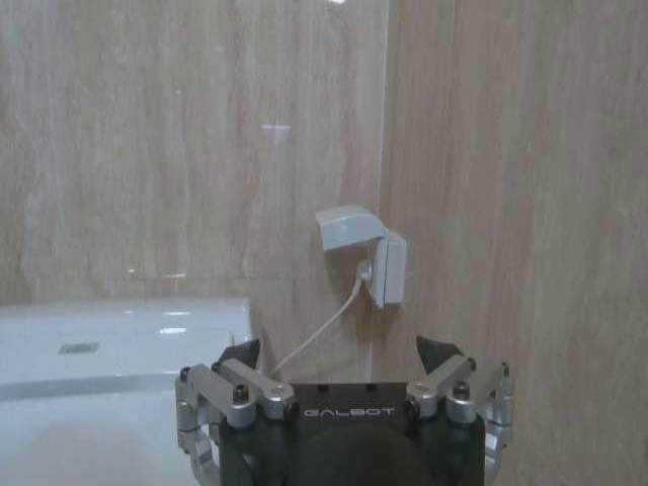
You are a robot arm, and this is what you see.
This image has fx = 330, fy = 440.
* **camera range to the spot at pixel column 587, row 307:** 25.5 cm
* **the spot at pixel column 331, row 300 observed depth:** 72.7 cm
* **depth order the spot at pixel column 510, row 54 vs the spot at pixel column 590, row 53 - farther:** the spot at pixel column 510, row 54
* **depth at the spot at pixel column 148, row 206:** 62.5 cm
